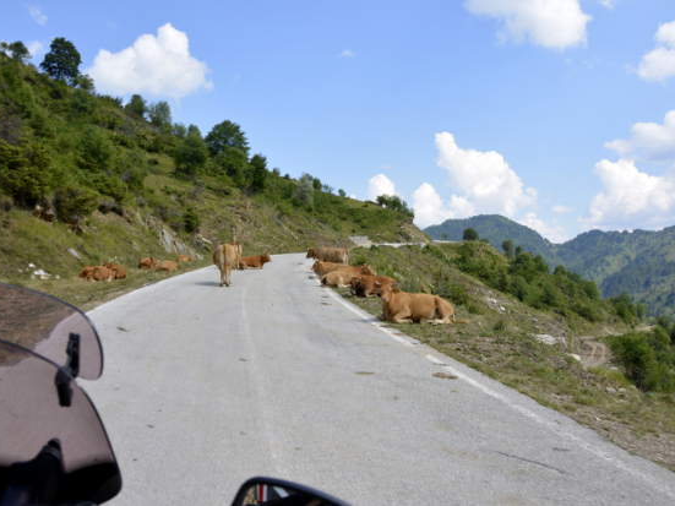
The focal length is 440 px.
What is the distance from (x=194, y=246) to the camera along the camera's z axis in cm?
3361

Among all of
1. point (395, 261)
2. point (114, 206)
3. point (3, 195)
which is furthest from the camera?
point (395, 261)

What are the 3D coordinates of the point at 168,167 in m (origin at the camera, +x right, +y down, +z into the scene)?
(-19.88, -10.10, 52.90)

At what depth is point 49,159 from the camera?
18.3 m

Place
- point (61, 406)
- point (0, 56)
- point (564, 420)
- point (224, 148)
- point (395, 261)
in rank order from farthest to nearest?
point (224, 148) > point (0, 56) > point (395, 261) > point (564, 420) > point (61, 406)

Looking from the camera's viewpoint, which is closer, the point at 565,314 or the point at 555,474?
the point at 555,474

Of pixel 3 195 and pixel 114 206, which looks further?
pixel 114 206

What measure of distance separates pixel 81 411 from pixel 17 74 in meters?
65.7

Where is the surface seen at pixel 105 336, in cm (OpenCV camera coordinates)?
(-366, 132, 714)

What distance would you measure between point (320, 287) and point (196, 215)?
68.7 feet

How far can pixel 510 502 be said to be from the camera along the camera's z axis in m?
2.88

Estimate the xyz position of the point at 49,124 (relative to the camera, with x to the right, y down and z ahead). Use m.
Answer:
(-18.90, -8.46, 29.72)

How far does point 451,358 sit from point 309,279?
13113 millimetres

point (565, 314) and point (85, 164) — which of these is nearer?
point (85, 164)

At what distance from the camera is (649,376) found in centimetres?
3242

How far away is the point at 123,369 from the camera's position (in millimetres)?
5486

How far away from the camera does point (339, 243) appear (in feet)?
206

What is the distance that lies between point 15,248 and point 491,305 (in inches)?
1596

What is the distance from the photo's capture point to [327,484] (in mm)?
3013

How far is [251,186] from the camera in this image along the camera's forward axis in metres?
59.8

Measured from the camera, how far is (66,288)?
41.0 ft

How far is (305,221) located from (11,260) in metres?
48.3

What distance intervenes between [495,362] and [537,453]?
3.38m
